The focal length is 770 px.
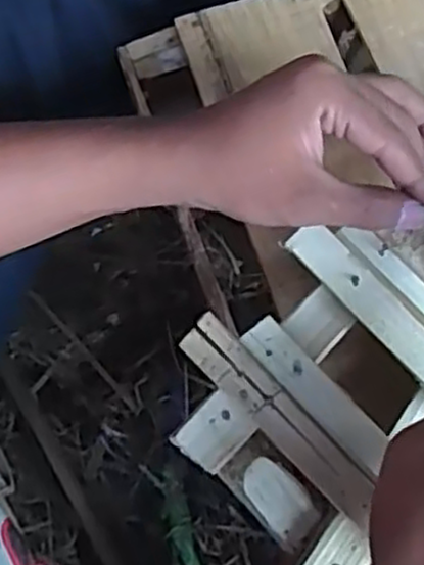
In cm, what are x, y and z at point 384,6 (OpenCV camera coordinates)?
(10.8, -17.4, 45.8)

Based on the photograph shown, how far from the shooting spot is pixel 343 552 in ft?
1.197

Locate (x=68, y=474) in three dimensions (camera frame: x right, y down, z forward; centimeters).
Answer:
(-13.3, 17.8, 77.0)

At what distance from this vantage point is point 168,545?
2.430ft

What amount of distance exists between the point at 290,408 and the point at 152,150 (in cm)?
13.8

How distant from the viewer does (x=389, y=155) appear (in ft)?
1.163

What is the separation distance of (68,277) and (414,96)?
49.9cm

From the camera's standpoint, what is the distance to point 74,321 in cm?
79.6

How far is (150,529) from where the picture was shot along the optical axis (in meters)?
0.752

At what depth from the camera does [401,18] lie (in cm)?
45.5

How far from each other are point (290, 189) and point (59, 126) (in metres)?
0.118

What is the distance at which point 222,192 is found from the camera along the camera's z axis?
14.53 inches

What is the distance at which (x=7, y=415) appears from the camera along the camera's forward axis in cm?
77.2

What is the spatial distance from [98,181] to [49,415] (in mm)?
450

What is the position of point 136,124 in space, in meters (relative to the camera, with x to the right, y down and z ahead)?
(-0.037, -0.080, 0.380)

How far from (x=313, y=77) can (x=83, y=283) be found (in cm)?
50.1

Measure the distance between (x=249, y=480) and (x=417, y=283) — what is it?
0.415 feet

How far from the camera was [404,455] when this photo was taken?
0.287 meters
